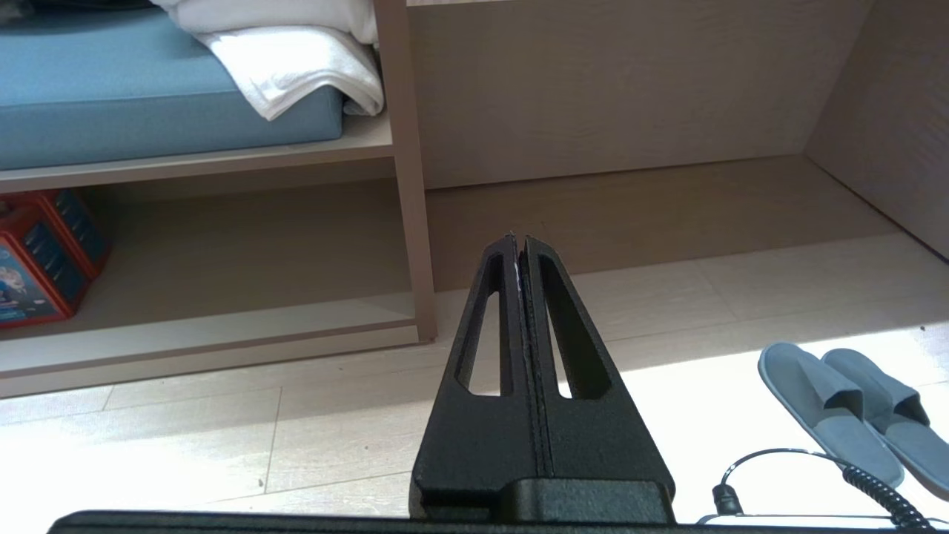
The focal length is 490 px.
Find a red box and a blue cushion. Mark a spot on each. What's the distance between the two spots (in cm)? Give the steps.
Red box: at (44, 282), depth ≈ 84.8 cm
Blue cushion: at (120, 91), depth ≈ 60.4 cm
Difference in the image plane ≈ 40.1 cm
Depth difference = 84.8 − 60.4 = 24.4 cm
Distance = √(difference in the image plane² + depth difference²) = √(40.1² + 24.4²) = 46.9 cm
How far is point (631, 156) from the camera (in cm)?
135.6
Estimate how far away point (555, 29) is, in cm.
110.5
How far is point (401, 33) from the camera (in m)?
0.572
